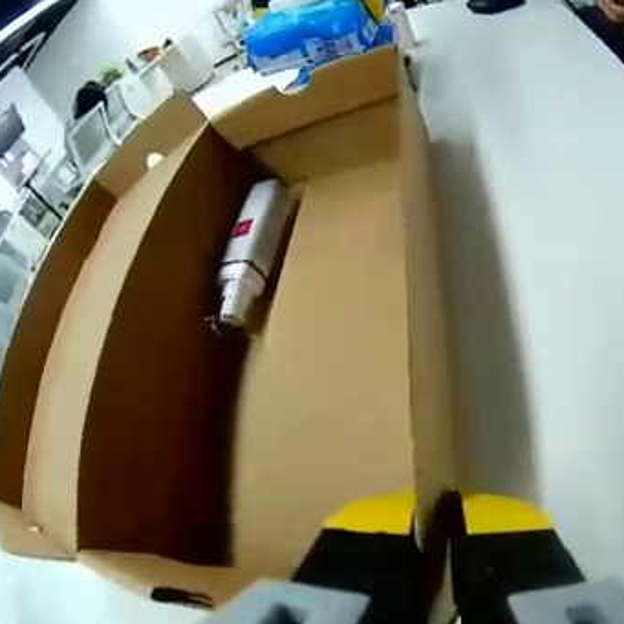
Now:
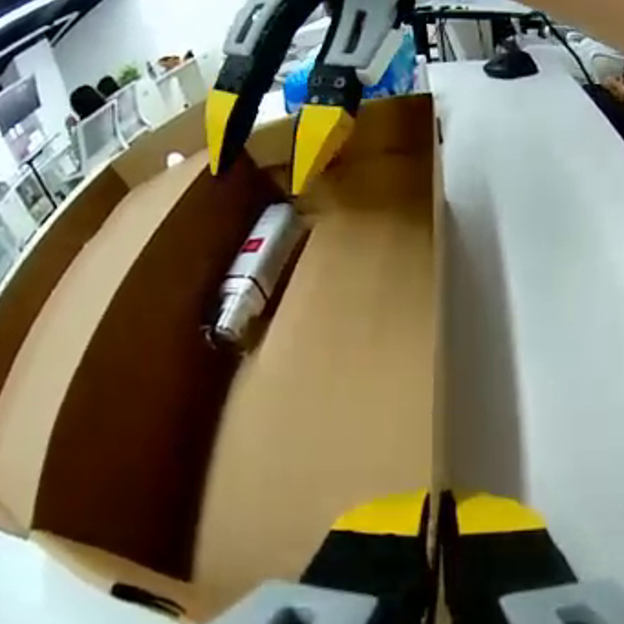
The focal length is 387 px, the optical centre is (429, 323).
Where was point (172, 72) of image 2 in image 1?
[154, 62]
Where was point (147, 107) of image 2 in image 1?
[134, 101]
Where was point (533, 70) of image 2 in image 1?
[519, 1]
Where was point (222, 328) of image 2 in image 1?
[225, 316]
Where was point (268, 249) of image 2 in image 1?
[258, 229]
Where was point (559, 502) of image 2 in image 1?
[572, 462]
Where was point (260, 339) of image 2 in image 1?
[265, 320]
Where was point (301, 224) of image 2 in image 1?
[289, 197]
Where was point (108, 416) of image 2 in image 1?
[125, 428]
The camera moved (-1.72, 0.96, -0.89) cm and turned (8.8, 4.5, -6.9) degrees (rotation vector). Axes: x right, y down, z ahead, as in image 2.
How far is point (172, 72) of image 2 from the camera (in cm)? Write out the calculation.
Match in image 1: (154, 62)
Lens distortion: too large to triangulate
Estimated depth ~ 264.8 cm
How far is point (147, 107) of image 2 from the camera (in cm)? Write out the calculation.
Match in image 1: (134, 101)
Lens distortion: too large to triangulate
Estimated depth ~ 239.1 cm
